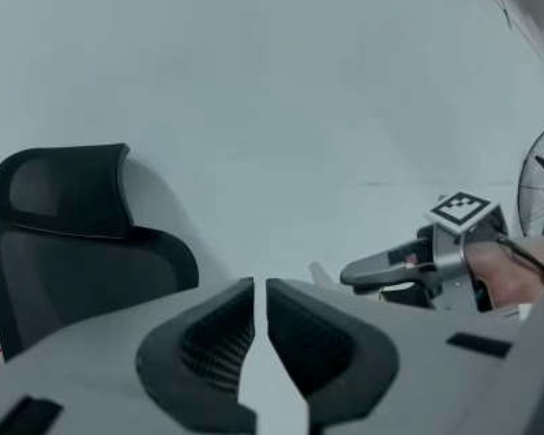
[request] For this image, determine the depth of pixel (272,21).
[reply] 32.4 cm
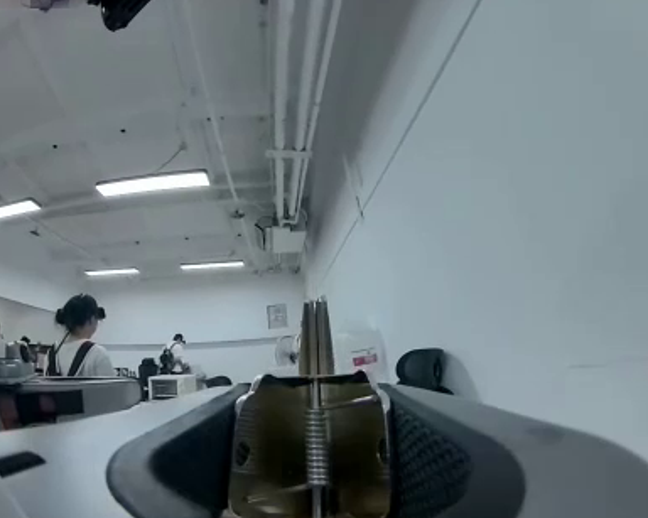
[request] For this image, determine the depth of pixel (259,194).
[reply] 377.4 cm
